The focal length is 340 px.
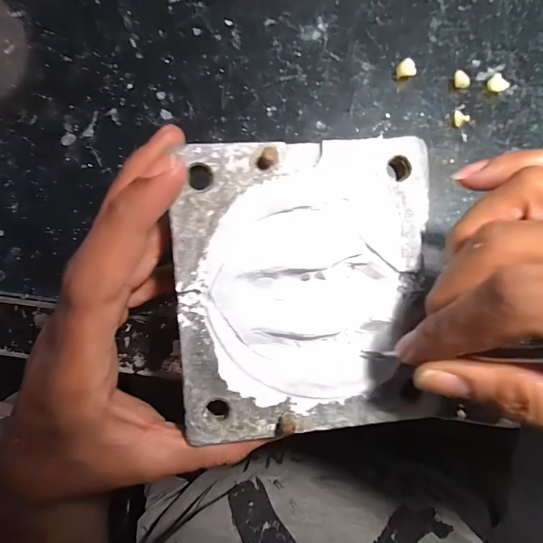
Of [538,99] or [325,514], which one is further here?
[325,514]

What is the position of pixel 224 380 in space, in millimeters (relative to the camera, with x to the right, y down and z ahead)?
(-20, 47, 147)

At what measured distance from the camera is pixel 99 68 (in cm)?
21.8

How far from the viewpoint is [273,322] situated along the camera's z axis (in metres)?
0.151

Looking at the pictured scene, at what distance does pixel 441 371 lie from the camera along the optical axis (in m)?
0.119

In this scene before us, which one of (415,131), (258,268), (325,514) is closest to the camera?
(258,268)

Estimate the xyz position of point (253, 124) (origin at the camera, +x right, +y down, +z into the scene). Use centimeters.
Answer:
(-1.1, -9.1, 21.3)

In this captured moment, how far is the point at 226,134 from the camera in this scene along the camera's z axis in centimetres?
21.3

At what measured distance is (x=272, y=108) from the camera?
8.45 inches

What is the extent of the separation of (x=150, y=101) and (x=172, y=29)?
52 mm

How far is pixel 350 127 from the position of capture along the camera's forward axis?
21.0 cm

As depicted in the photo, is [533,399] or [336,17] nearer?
[533,399]

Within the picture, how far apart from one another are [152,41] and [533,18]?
9.50 inches

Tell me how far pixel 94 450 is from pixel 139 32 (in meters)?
0.241

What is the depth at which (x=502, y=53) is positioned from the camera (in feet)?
0.707

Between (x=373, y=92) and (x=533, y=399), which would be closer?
(x=533, y=399)

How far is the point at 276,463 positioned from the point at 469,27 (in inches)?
14.17

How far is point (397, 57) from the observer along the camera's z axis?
21.6cm

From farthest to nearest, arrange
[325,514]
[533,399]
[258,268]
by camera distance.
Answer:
[325,514] → [258,268] → [533,399]

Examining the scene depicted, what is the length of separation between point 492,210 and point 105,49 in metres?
0.242

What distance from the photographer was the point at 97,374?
0.124 m

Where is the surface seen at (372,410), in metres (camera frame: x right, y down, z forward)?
(0.045, 0.063, 0.155)

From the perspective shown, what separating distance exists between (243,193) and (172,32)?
0.501ft
